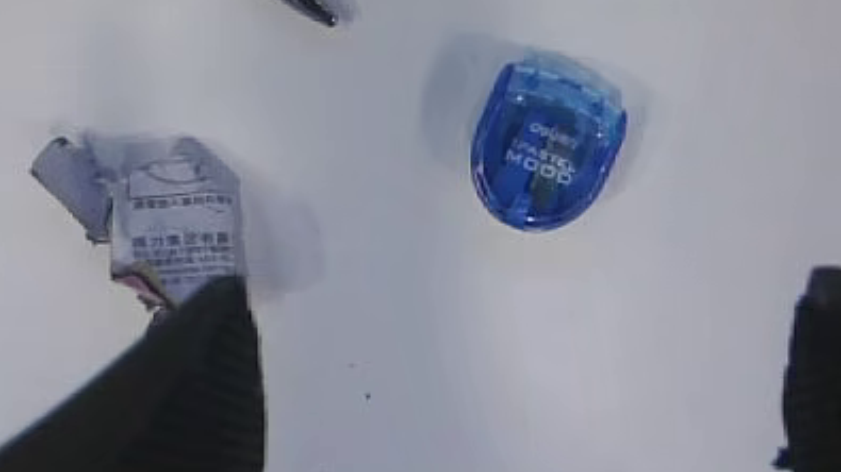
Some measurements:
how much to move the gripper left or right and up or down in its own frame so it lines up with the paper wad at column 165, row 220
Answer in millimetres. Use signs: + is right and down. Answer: [-86, 67]
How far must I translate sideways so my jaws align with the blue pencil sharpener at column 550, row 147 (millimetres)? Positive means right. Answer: 11
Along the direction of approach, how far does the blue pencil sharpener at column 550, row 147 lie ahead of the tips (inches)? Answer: 5.3
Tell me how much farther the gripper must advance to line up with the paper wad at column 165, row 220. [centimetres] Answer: 12.8
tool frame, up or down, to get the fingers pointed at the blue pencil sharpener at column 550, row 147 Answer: down
